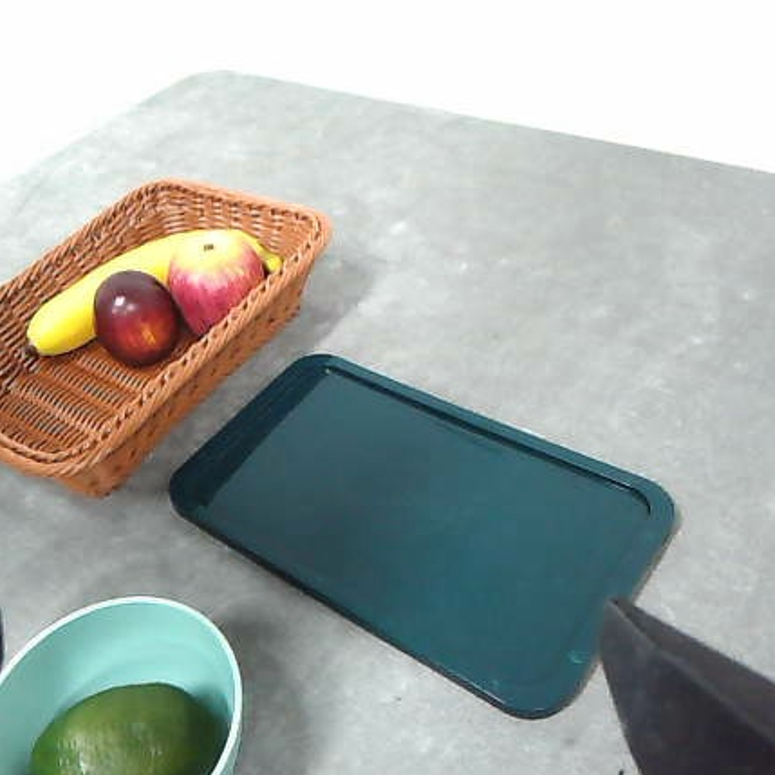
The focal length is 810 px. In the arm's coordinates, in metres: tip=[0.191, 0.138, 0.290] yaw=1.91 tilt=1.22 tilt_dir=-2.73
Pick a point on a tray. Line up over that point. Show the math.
Tray: pixel (459, 533)
Where the gripper would land: below the image
Offset right in the image ≈ 0.045 m
Offset up in the image ≈ 0.232 m
Image right, in the arm's axes = (cos(yaw), sin(yaw)) = (cos(1.91), sin(1.91)) = (-0.333, 0.943)
Image up, in the arm's axes = (-sin(yaw), cos(yaw)) = (-0.943, -0.333)
Move = offset right · image right + offset up · image up = 0.045 · (-0.333, 0.943) + 0.232 · (-0.943, -0.333) = (-0.234, -0.035) m
Goal = tip + move = (0.191, 0.138) + (-0.234, -0.035) = (-0.043, 0.103) m
Length of the move = √((-0.234)² + (-0.035)²) = 0.237 m
Lined up before moving (within 0.02 m)? 0.237 ≥ 0.02, so no
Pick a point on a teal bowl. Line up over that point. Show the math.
Teal bowl: pixel (138, 640)
Where the gripper would land: below the image
Offset right in the image ≈ -0.123 m
Offset up in the image ≈ 0.160 m
Image right, in the arm's axes = (cos(yaw), sin(yaw)) = (cos(1.91), sin(1.91)) = (-0.333, 0.943)
Image up, in the arm's axes = (-sin(yaw), cos(yaw)) = (-0.943, -0.333)
Move = offset right · image right + offset up · image up = -0.123 · (-0.333, 0.943) + 0.160 · (-0.943, -0.333) = (-0.110, -0.169) m
Goal = tip + move = (0.191, 0.138) + (-0.110, -0.169) = (0.081, -0.031) m
Length of the move = √((-0.110)² + (-0.169)²) = 0.202 m
Lined up before moving (within 0.02 m)? 0.202 ≥ 0.02, so no
